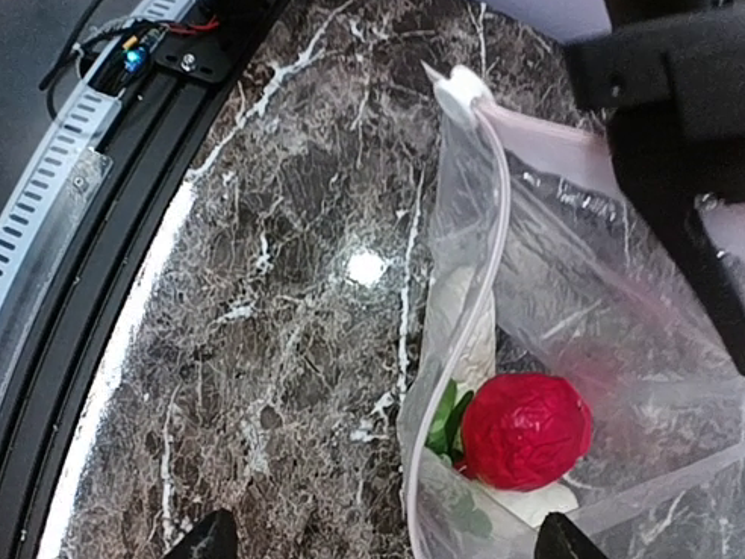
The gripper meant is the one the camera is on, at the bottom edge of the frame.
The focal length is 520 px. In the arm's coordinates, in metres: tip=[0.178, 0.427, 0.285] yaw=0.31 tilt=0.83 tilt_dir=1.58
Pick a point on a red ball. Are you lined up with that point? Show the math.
Red ball: pixel (526, 429)
Where the gripper would land if lowered vertically: (270, 477)
Gap right in the picture ≈ 0.129 m
Gap up in the picture ≈ 0.029 m
Picture right, in the arm's axes = (cos(yaw), sin(yaw)) = (cos(0.31), sin(0.31)) = (0.952, 0.305)
Picture up, in the arm's axes = (-sin(yaw), cos(yaw)) = (-0.305, 0.952)
Move = gap right × picture right + gap up × picture up = 0.129 × (0.952, 0.305) + 0.029 × (-0.305, 0.952) = (0.114, 0.067) m
Target = tip + move = (0.178, 0.427) + (0.114, 0.067) = (0.292, 0.494) m
Length of the move = √(0.114² + 0.067²) = 0.132 m
Lined up (within 0.02 m)? 0.132 ≥ 0.02, so no
